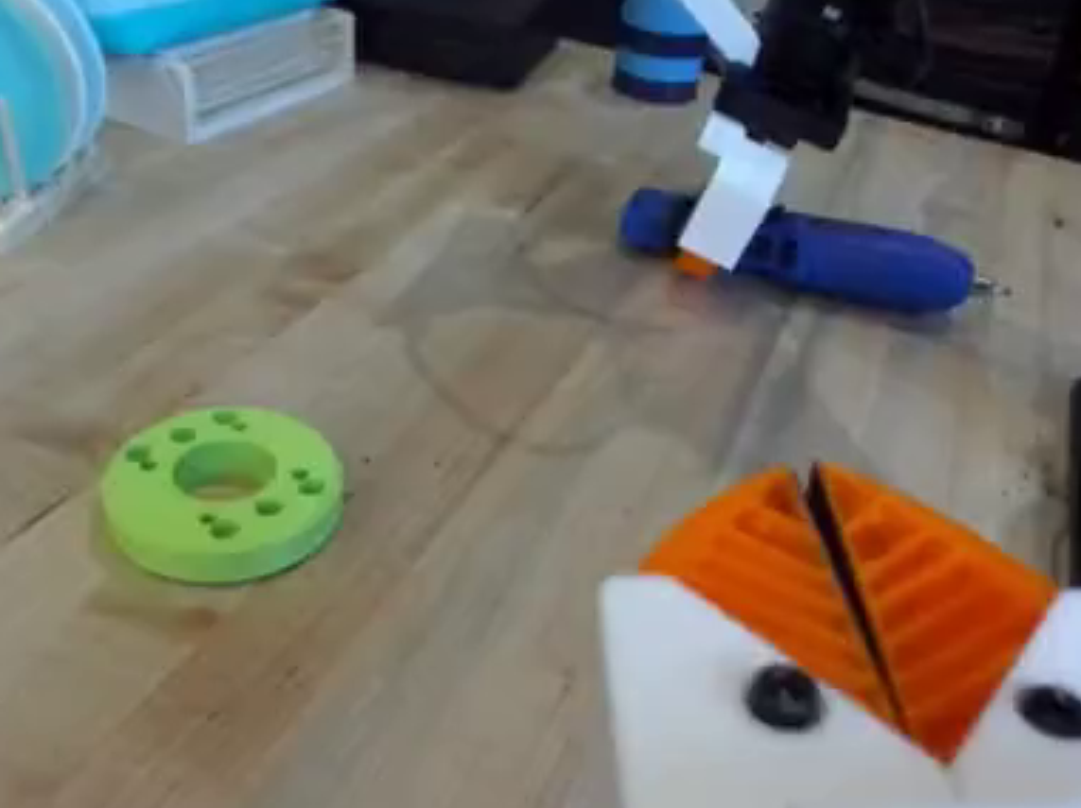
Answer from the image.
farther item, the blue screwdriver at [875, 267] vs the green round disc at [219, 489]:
the blue screwdriver
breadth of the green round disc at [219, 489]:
86 millimetres
